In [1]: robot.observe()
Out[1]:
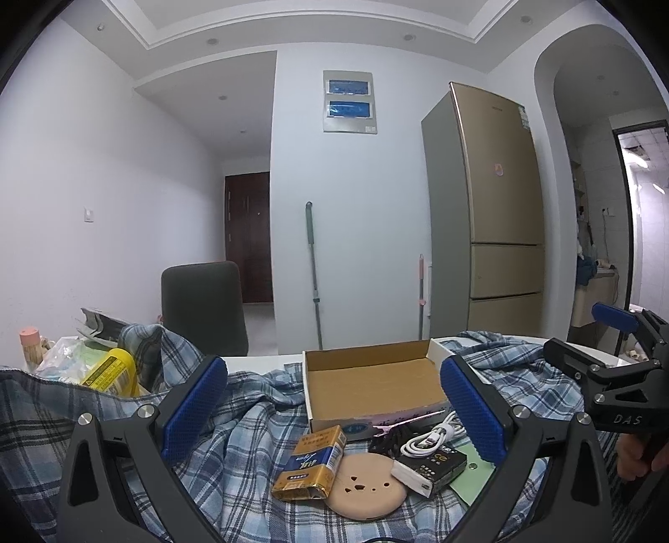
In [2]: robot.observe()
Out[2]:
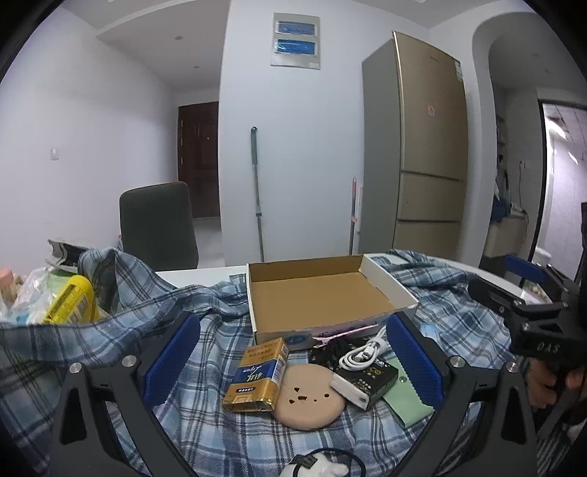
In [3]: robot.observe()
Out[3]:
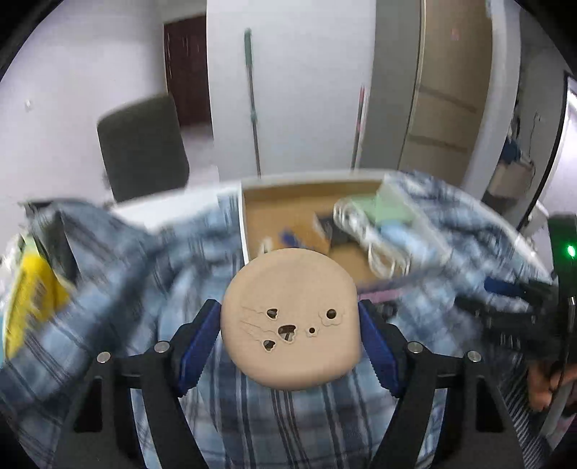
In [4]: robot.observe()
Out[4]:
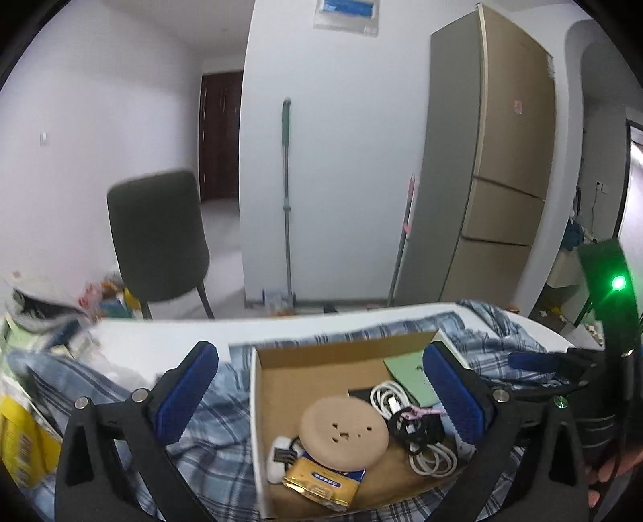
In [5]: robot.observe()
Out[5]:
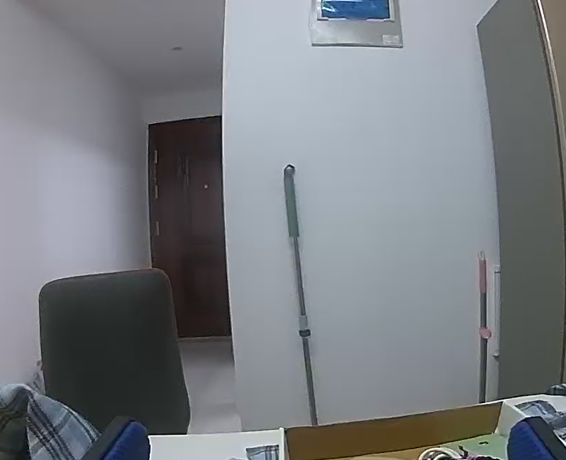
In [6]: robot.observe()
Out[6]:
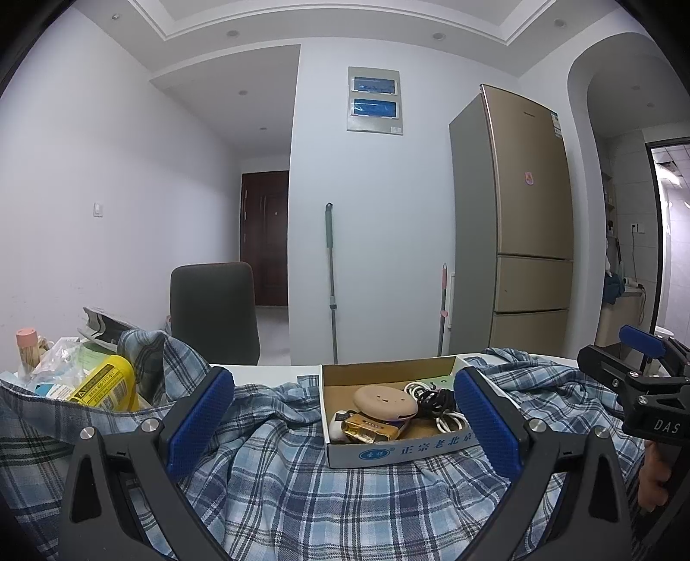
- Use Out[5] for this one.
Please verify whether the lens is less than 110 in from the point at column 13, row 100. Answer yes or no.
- yes
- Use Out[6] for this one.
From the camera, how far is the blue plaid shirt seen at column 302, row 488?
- around 8.0 in
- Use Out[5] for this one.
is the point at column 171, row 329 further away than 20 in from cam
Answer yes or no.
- yes
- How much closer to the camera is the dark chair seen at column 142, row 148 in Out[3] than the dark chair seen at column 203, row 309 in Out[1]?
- 10.3 in
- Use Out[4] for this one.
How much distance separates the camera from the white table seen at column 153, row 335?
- around 11.6 in
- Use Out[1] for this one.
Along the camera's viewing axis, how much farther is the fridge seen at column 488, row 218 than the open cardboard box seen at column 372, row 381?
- around 23.3 in
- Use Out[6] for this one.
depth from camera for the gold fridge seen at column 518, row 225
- around 36.8 in
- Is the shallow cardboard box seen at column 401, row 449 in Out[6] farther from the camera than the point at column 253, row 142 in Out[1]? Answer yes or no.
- no
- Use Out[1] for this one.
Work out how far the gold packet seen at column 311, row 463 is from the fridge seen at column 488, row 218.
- around 45.6 in
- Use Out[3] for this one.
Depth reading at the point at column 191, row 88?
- around 107.2 in
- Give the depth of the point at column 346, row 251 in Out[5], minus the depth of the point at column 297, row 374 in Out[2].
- 48.3 in
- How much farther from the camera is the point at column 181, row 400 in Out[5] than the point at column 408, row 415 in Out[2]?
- 39.1 in
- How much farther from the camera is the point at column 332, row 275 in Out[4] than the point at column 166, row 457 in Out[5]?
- 41.2 in
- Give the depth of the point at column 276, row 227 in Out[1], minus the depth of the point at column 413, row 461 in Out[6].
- 46.5 in
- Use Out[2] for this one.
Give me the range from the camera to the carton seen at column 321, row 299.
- around 14.7 in
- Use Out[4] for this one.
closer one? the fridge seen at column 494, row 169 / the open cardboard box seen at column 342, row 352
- the open cardboard box
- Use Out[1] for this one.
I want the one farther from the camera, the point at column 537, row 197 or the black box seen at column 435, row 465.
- the point at column 537, row 197
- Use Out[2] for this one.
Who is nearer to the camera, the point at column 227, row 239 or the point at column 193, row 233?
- the point at column 193, row 233
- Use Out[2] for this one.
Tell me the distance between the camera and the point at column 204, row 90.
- around 120.7 in
